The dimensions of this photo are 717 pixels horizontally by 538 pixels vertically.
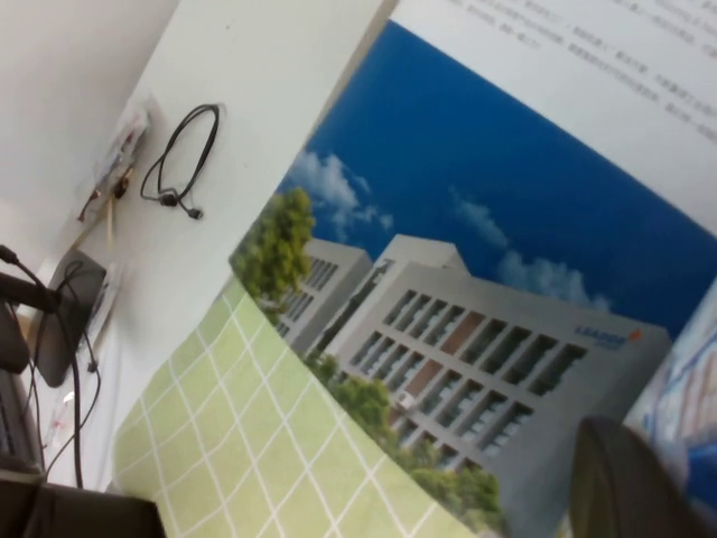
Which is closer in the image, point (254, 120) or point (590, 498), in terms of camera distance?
point (590, 498)

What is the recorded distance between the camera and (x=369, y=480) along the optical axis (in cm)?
39.5

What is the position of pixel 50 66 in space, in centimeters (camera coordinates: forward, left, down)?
(102.5, 45.8, -32.7)

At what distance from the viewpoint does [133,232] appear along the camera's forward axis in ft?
2.825

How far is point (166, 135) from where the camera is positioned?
0.893 meters

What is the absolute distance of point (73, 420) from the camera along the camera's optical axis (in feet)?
2.583

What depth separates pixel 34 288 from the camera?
923 millimetres

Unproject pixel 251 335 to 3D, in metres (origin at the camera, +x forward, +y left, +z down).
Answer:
(0.554, 0.086, 0.041)

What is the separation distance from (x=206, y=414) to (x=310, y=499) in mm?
164

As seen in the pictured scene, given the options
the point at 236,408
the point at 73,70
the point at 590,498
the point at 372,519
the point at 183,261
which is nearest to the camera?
the point at 590,498

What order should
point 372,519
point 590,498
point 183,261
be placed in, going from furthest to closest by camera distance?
point 183,261, point 372,519, point 590,498

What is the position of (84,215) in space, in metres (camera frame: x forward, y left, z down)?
(0.995, 0.397, -0.101)

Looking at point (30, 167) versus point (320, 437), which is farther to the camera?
point (30, 167)

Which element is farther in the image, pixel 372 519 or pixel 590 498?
pixel 372 519

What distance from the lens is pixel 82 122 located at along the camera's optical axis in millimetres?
1082

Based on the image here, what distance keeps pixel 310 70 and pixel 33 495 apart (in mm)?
438

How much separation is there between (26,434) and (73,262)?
23.6cm

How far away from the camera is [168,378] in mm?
631

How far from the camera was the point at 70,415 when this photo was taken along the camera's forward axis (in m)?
0.795

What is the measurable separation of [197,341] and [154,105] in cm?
48.5

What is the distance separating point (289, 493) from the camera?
444mm

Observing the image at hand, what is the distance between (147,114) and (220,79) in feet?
0.613

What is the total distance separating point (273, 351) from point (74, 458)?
0.356m
